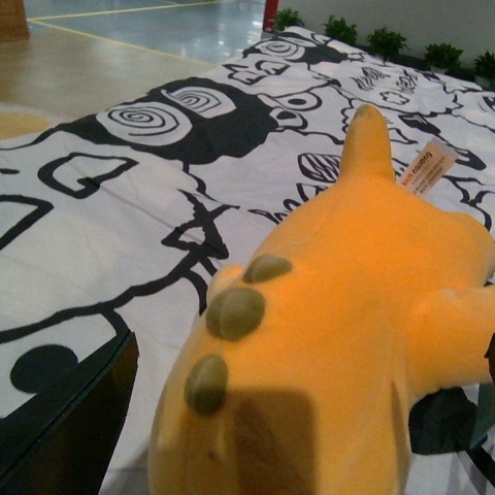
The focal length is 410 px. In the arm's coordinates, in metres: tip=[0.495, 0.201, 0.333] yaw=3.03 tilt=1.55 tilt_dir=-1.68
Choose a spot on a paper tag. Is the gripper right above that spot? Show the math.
Paper tag: pixel (429, 165)
Spot straight below the gripper: (281, 460)
Error right in the image ≈ 0.091 m
Error up in the image ≈ 0.178 m
Image right, in the arm's axes = (cos(yaw), sin(yaw)) = (cos(3.03), sin(3.03)) = (-0.994, 0.111)
Image up, in the arm's axes = (-sin(yaw), cos(yaw)) = (-0.111, -0.994)
Move = error right * image right + error up * image up = 0.091 * (-0.994, 0.111) + 0.178 * (-0.111, -0.994) = (-0.110, -0.167) m
Goal = tip + move = (0.495, 0.201) + (-0.110, -0.167) = (0.385, 0.034) m
Length of the move = sqrt((-0.110)^2 + (-0.167)^2) = 0.200 m
Lined up (within 0.02 m)? 0.200 >= 0.02, so no
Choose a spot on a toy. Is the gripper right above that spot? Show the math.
Toy: pixel (357, 300)
Spot straight below the gripper: (281, 460)
Error right in the image ≈ 0.028 m
Error up in the image ≈ 0.056 m
Image right, in the arm's axes = (cos(yaw), sin(yaw)) = (cos(3.03), sin(3.03)) = (-0.994, 0.111)
Image up, in the arm's axes = (-sin(yaw), cos(yaw)) = (-0.111, -0.994)
Move = error right * image right + error up * image up = 0.028 * (-0.994, 0.111) + 0.056 * (-0.111, -0.994) = (-0.034, -0.053) m
Goal = tip + move = (0.495, 0.201) + (-0.034, -0.053) = (0.461, 0.148) m
Length of the move = sqrt((-0.034)^2 + (-0.053)^2) = 0.063 m
Lined up (within 0.02 m)? 0.063 >= 0.02, so no
